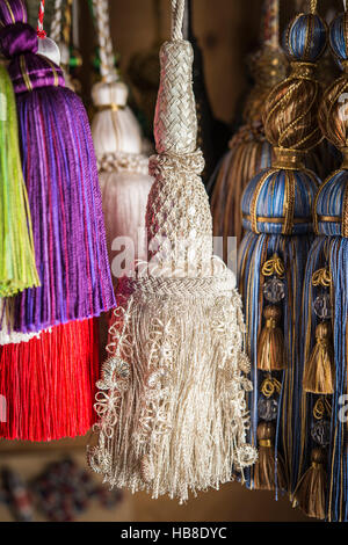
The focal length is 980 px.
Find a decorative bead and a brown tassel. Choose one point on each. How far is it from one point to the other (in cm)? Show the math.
Decorative bead: pixel (306, 37), depth: about 54.0 cm
Brown tassel: pixel (320, 364), depth: about 52.8 cm
Difference across the image: about 17.9 cm
Depth difference = 54.0 - 52.8 = 1.2 cm
Straight-line distance = sqrt(difference across the image^2 + depth difference^2) = sqrt(17.9^2 + 1.2^2) = 17.9 cm
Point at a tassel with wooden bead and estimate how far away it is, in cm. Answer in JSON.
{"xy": [283, 239], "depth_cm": 55.4}
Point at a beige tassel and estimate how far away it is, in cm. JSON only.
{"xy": [312, 487], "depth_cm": 54.1}
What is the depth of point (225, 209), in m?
0.632
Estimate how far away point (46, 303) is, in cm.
47.8
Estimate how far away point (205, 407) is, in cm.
52.7
